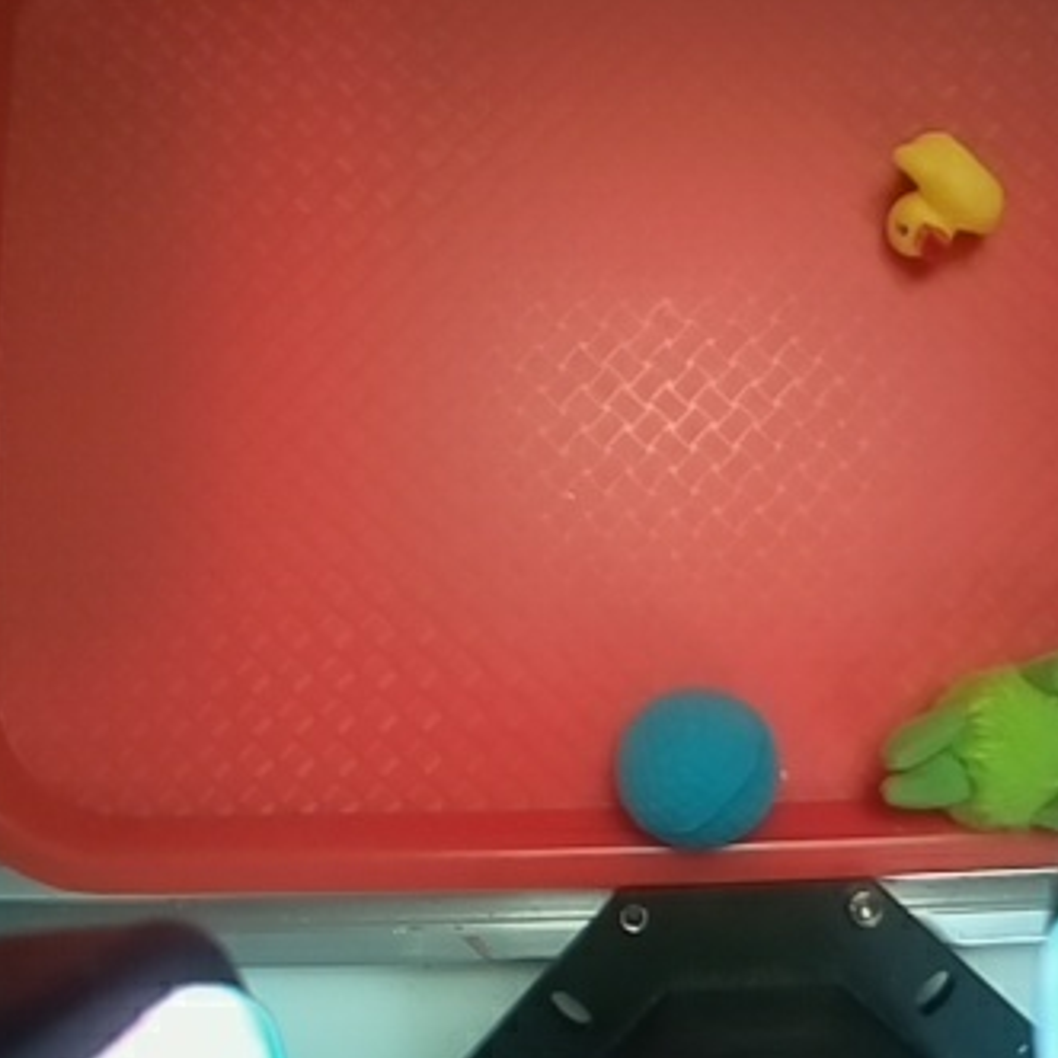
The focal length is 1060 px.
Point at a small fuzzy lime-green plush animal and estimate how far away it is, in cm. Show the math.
Pixel: (1011, 749)
Edges: (1027, 666), (1027, 826)
Apparent span = 826 − 666 = 160 px
Physical span ≈ 4.0 cm
Depth = focal length × physical span ÷ apparent span = 1060 × 4.0 ÷ 160 = 26.5 cm
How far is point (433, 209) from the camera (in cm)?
29.4
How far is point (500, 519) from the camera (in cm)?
29.0
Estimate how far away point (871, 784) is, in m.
0.29
